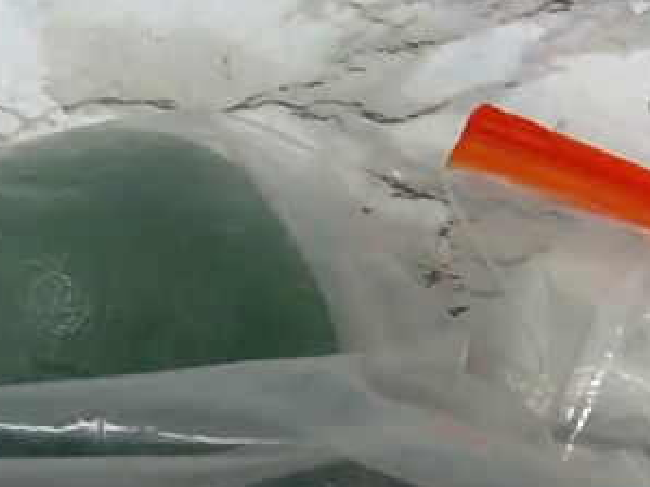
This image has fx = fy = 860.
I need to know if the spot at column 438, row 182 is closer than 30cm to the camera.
yep
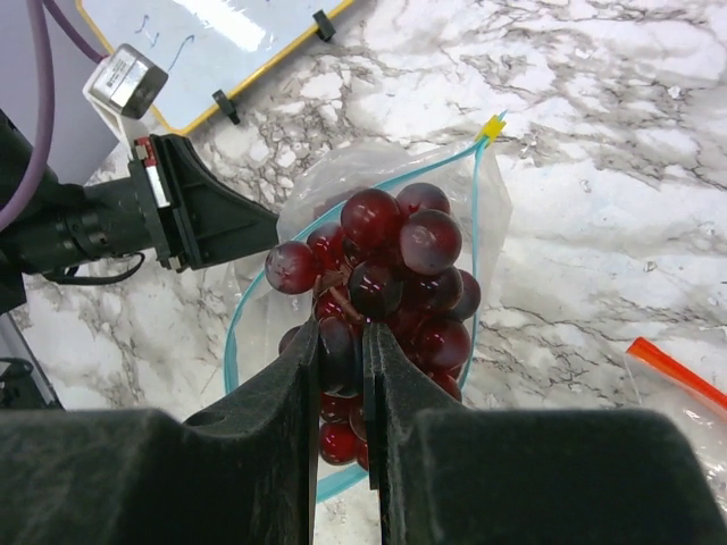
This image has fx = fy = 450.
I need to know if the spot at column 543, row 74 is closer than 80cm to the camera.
yep
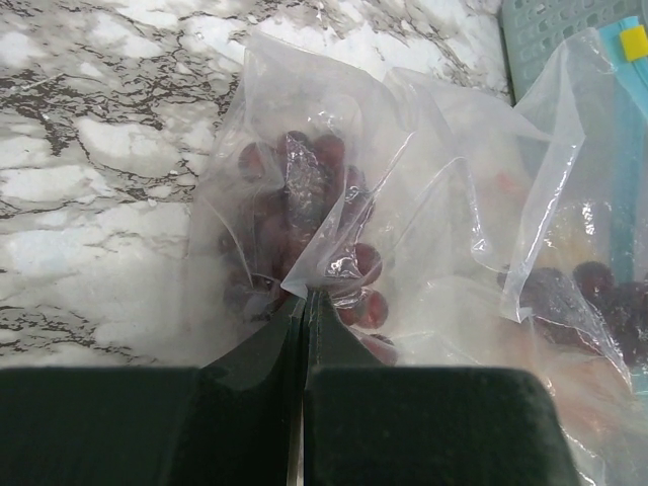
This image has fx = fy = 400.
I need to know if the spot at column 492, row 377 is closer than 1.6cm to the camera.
nope
